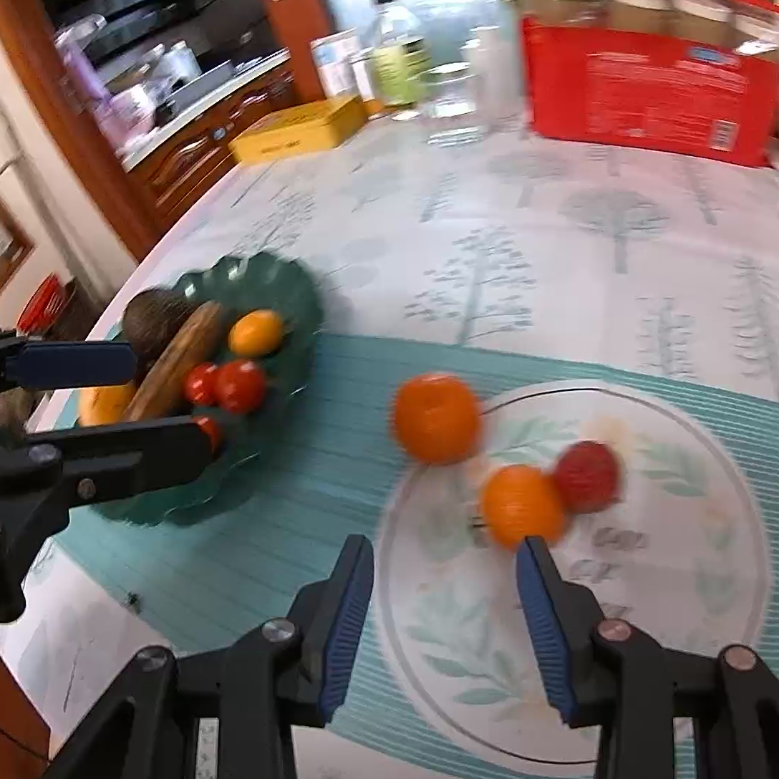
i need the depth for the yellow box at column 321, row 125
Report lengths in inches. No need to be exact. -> 18in
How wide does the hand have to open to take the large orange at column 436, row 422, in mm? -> 43mm
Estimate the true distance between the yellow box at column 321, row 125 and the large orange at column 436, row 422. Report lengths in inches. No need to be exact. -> 19in
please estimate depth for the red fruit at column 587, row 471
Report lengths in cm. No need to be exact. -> 19cm
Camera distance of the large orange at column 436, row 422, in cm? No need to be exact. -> 21cm
